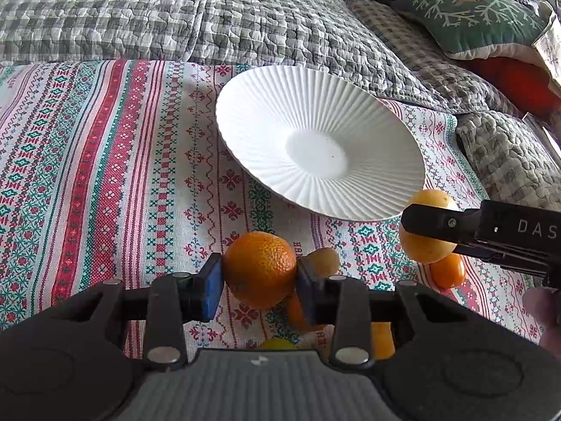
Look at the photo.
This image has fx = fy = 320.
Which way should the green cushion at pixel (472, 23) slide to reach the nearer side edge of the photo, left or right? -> right
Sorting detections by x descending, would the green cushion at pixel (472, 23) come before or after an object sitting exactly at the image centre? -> before
